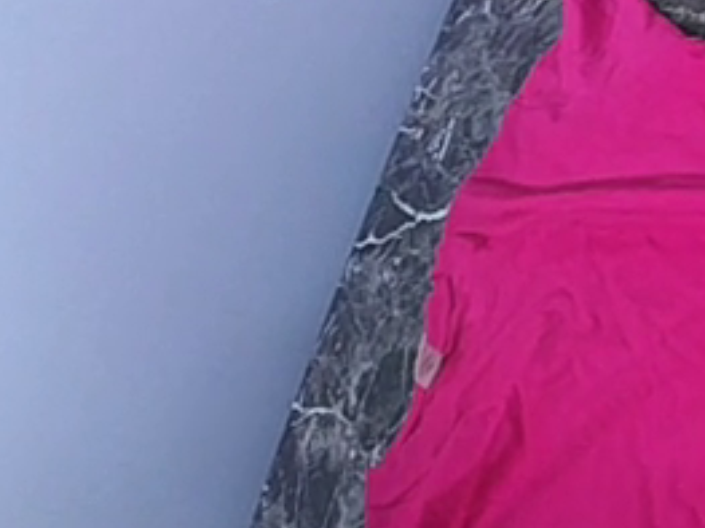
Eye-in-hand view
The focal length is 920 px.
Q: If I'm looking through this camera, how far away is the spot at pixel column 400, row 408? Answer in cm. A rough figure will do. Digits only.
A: 64
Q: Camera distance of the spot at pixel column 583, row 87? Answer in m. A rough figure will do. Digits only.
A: 0.54
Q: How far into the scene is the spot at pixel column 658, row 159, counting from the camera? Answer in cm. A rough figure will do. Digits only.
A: 46
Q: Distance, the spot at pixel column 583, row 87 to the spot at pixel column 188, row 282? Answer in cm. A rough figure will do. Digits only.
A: 47
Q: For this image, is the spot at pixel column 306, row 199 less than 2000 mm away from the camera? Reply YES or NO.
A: YES
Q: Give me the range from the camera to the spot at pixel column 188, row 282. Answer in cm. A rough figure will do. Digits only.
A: 88
